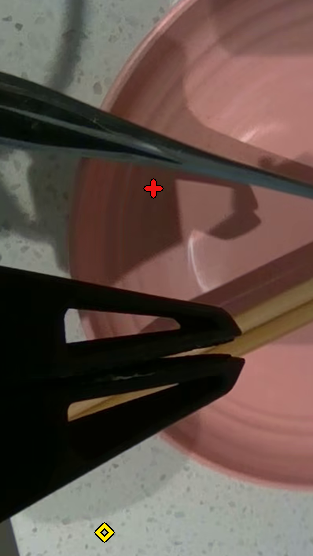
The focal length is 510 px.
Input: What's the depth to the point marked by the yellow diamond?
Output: Estimated at 26.7 centimetres.
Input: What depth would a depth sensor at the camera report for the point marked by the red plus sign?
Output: Its depth is about 18.8 centimetres.
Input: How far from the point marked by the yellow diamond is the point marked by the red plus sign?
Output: It's about 18.8 centimetres.
